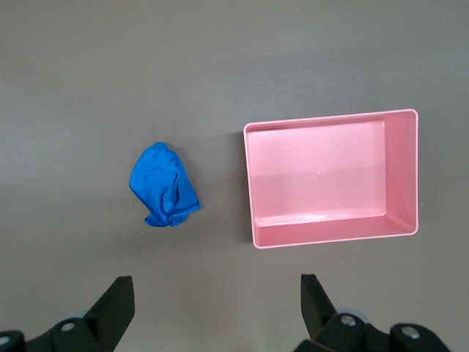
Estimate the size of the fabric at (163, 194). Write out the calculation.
Actual size ≈ 17.5 cm
Edge pixels: (145, 151), (177, 224)
Apparent size = √((177 - 145)² + (224 - 151)²) = 80 px
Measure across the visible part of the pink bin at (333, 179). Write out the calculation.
Actual size ≈ 33.3 cm
Edge pixels: (249, 186), (416, 171)
Apparent size = √((416 - 249)² + (186 - 171)²) = 168 px
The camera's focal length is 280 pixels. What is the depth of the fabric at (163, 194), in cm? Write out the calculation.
Distance = focal length · actual size / apparent size = 280 · 17.5 / 80 = 61.2 cm
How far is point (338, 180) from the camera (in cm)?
63.0
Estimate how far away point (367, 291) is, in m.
0.669
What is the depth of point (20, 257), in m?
0.658
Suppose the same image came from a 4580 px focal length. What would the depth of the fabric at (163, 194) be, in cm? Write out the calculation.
Distance = focal length · actual size / apparent size = 4580 · 17.5 / 80 = 1001.9 cm
